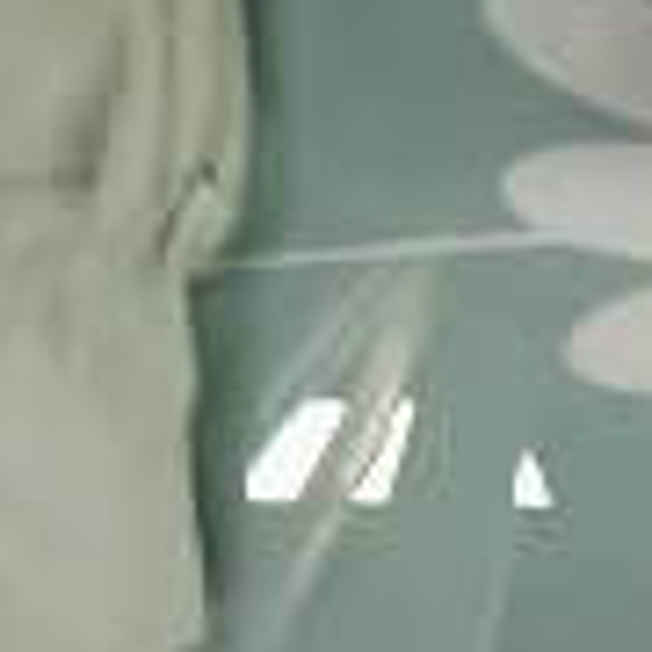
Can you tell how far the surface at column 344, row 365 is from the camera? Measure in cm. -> 22.3
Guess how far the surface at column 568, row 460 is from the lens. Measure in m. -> 0.213
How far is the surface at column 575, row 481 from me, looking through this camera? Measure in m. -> 0.215
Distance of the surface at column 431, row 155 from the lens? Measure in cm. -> 19.6
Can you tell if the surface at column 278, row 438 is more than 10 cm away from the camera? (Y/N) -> Y.
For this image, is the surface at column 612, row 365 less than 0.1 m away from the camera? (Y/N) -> N.
